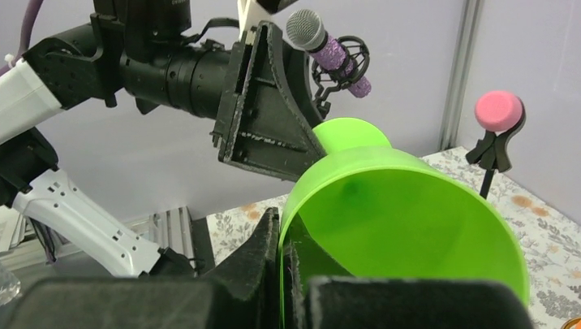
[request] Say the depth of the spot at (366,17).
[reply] Looks like 74 centimetres.
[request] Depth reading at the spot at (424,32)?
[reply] Looks like 80 centimetres.
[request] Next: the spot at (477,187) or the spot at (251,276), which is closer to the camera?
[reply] I'd say the spot at (251,276).
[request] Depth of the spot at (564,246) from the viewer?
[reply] 66 centimetres or so.
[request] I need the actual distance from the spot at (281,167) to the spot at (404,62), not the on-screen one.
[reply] 68 centimetres
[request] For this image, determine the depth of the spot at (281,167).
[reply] Its depth is about 25 centimetres.
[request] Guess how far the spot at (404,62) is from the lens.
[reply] About 83 centimetres.
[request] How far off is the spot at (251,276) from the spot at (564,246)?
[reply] Roughly 79 centimetres in a straight line.
